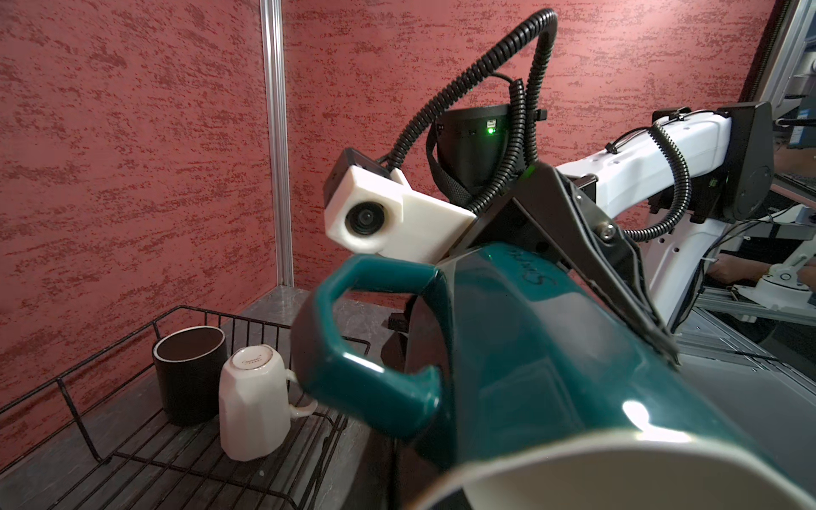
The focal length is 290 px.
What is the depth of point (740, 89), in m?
0.55
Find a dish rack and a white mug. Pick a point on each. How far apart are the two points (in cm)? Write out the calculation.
Dish rack: pixel (168, 466), depth ~ 35.1 cm
White mug: pixel (256, 411), depth ~ 34.4 cm
Difference in the image plane ~ 13.1 cm
Depth difference = 35.1 - 34.4 = 0.7 cm
Distance = sqrt(difference in the image plane**2 + depth difference**2) = sqrt(13.1**2 + 0.7**2) = 13.1 cm
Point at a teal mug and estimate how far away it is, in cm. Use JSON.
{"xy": [570, 399], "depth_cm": 5.0}
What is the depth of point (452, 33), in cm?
62.8
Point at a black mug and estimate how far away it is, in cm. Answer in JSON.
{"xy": [191, 356], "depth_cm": 39.2}
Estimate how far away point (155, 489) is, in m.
0.34
